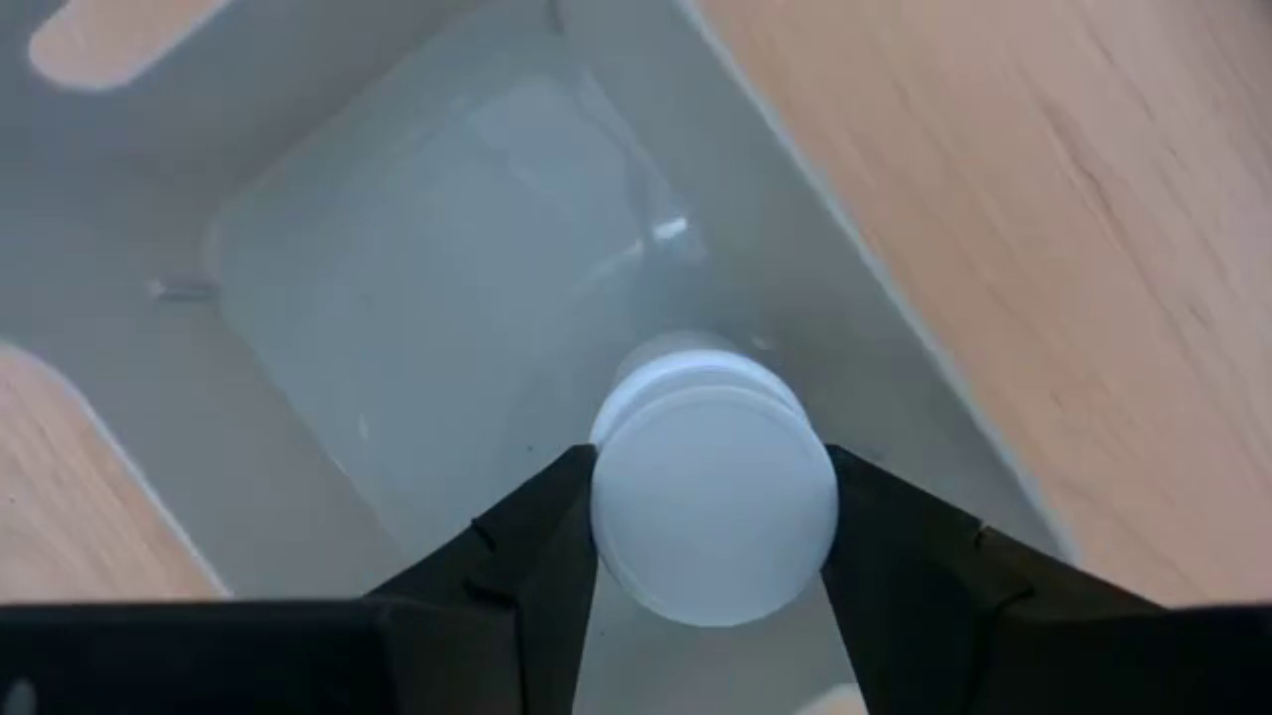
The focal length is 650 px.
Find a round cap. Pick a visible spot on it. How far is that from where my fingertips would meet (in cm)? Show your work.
Where the fingertips would meet: at (699, 470), depth ≈ 10.9 cm
Round cap: at (712, 479), depth ≈ 8.8 cm
Ahead = object depth − fingertip depth = 8.8 − 10.9 = -2.1 cm
Right of the fingertips ≈ 0.0 cm
Down from the fingertips ≈ -0.2 cm
Distance = √(ahead² + right² + down²) = √((-2.1)² + 0.0² + (-0.2)²) = 2.1 cm
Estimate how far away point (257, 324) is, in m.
0.184
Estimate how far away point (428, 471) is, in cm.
18.5
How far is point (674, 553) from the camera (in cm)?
8.9
